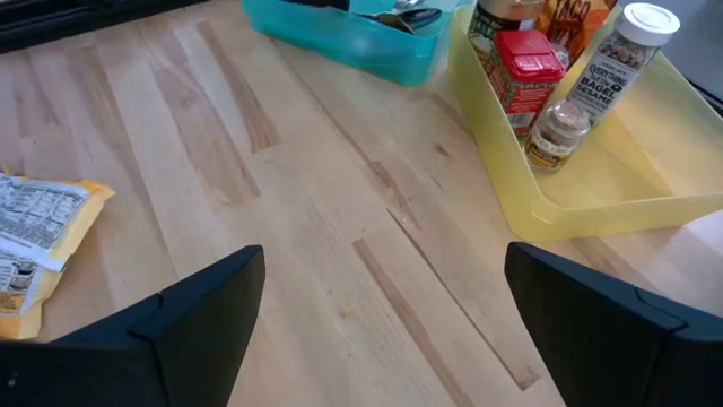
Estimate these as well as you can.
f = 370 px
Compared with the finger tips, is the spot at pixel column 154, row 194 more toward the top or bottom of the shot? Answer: top
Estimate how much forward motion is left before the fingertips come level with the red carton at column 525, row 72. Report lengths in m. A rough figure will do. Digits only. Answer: 0.23
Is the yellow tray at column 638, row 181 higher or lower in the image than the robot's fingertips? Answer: higher
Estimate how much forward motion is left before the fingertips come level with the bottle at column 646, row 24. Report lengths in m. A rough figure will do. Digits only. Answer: 0.24
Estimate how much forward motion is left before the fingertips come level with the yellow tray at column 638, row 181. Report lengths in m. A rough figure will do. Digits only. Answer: 0.24
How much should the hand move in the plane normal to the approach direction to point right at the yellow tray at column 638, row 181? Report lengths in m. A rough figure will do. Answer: right 0.25, then down 0.05
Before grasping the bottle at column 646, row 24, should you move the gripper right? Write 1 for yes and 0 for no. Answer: 1
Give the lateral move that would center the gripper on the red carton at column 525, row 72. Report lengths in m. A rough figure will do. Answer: right 0.13
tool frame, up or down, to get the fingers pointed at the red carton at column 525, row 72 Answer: up
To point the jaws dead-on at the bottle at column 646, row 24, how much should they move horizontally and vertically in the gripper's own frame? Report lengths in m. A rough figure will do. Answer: right 0.22, then up 0.09
